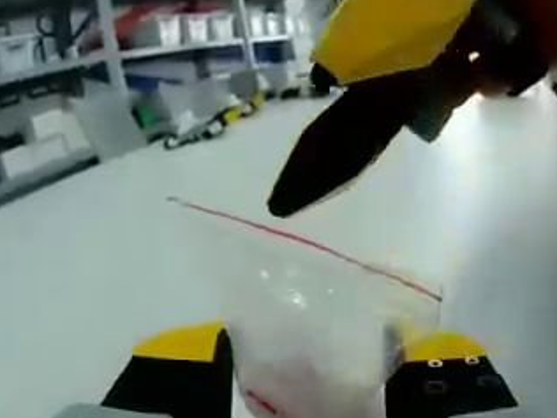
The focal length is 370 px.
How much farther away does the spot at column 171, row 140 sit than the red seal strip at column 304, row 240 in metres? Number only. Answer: 0.713
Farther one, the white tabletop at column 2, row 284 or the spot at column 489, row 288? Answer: white tabletop at column 2, row 284
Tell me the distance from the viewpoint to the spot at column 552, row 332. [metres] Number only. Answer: 0.143
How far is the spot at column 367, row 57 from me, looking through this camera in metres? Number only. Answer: 0.092
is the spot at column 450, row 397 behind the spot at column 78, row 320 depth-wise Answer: no
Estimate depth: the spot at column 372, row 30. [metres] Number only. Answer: 0.091
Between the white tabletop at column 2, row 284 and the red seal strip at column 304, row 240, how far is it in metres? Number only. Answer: 0.363
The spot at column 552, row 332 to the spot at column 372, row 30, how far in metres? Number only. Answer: 0.167
